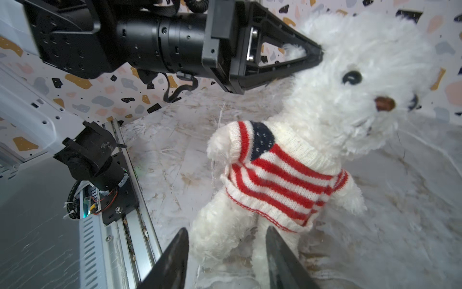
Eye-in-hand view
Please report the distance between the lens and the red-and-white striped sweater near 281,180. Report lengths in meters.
0.169 m
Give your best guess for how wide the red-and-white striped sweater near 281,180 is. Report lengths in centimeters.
8.9 cm
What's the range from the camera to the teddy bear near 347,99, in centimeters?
13.6 cm
